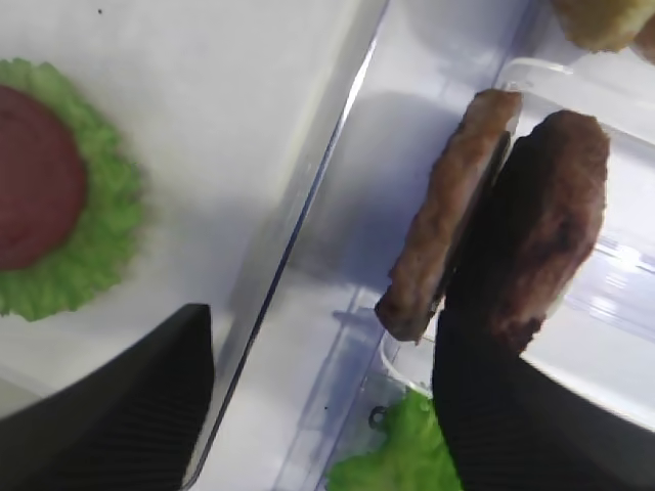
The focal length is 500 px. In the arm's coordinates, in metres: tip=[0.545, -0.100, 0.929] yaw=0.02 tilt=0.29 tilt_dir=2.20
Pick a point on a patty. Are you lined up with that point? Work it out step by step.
Patty: pixel (42, 166)
Going straight down, the gripper lands at: (368, 249)
Error right in the picture ~ -0.135 m
Error up in the picture ~ 0.038 m
Picture right, in the arm's axes = (cos(yaw), sin(yaw)) = (cos(0.02), sin(0.02)) = (1.000, 0.020)
Picture up, in the arm's axes = (-sin(yaw), cos(yaw)) = (-0.020, 1.000)
Move = error right * picture right + error up * picture up = -0.135 * (1.000, 0.020) + 0.038 * (-0.020, 1.000) = (-0.136, 0.035) m
Target = tip + move = (0.545, -0.100) + (-0.136, 0.035) = (0.409, -0.065) m
Length of the move = sqrt((-0.136)**2 + 0.035**2) = 0.140 m
Lined up (within 0.02 m)? 0.140 >= 0.02, so no
